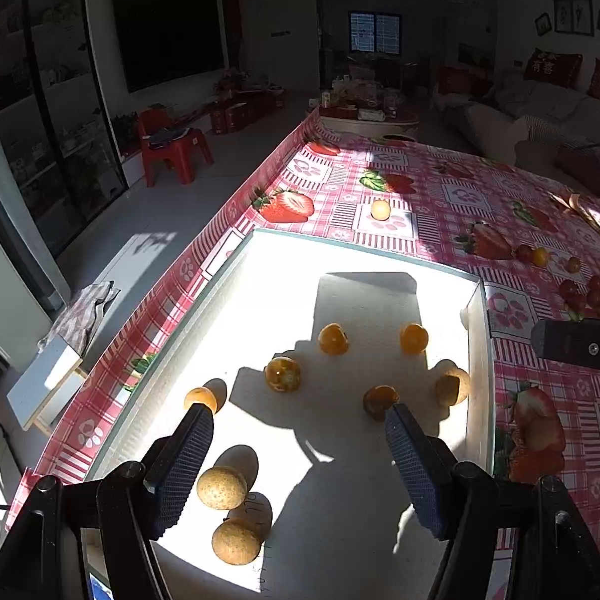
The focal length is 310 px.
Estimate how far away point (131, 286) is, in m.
1.13
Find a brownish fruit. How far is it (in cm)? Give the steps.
Position in the image: (333, 340)
Edges: (333, 323), (333, 354)
Size in pixels = 354 - 323 = 31 px
True size ≈ 2.2 cm
Distance from the camera = focal length * true size / size in pixels = 310 * 2.2 / 31 = 22.0 cm
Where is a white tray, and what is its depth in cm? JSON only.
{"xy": [347, 560], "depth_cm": 13.0}
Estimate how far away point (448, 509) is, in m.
0.06
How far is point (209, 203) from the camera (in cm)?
153.9
